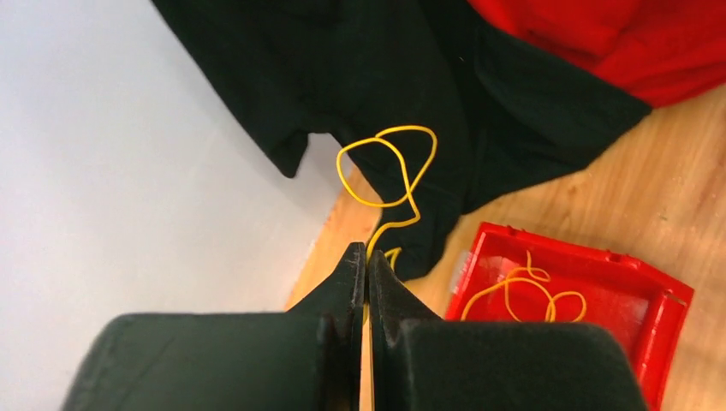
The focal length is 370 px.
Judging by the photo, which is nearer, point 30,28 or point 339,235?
point 30,28

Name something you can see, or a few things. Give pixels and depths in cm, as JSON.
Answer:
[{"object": "black shirt", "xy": [384, 68], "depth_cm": 35.1}]

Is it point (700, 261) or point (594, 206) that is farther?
point (594, 206)

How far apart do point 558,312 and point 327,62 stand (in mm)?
341

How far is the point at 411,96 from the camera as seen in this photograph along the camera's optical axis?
0.378 m

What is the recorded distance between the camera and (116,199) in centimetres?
38.9

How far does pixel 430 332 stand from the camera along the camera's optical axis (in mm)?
34

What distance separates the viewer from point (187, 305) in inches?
18.95

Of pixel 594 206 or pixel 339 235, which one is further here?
pixel 339 235

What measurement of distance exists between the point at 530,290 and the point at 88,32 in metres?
0.507

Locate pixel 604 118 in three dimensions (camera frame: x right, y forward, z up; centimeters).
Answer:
(24.1, 37.6, 9.3)

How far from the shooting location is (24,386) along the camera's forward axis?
1.237ft

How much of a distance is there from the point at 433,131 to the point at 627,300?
0.256 metres

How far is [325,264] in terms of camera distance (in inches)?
23.02

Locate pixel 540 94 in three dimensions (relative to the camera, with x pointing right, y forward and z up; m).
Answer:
(0.182, 0.390, 0.122)

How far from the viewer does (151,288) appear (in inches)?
17.41

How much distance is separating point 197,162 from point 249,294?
0.213 m

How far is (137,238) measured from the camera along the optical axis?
41.5cm
